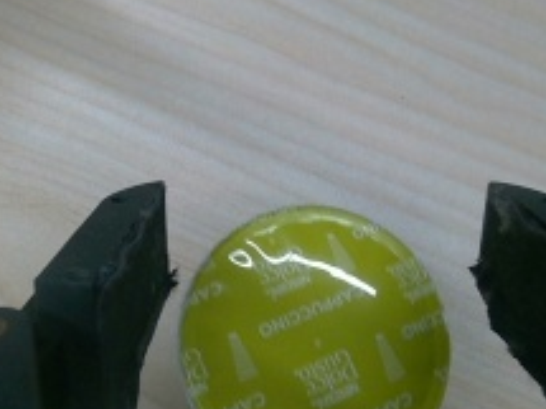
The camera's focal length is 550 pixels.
**Estimate how far the yellow-lidded capsule @ (313, 349) lies from the light wood counter @ (448, 41) in the physical scene. Measure in centimetres.**
approximately 12.1cm

**what is distance of the yellow-lidded capsule @ (313, 349) to the camera
Measure in centimetres.**
approximately 10.4cm

**What's the camera depth reading for the spot at pixel (285, 356) in centimetres?**
approximately 10.3cm

**Find the distance between the spot at pixel (285, 356) and the spot at pixel (214, 295). Measure in centimetres.**
approximately 1.7cm

**Would you say the spot at pixel (298, 242) or the spot at pixel (300, 24) is farther from the camera?**
the spot at pixel (300, 24)

**Report the depth value at the light wood counter @ (448, 41). Measure in centimetres.**
approximately 17.9cm

**Straight-line distance, the spot at pixel (458, 382) to the spot at pixel (300, 24) in centimetres?**
approximately 11.5cm

**Can you estimate how far the spot at pixel (298, 242) is from the spot at pixel (49, 364) in centimetres?**
approximately 5.8cm

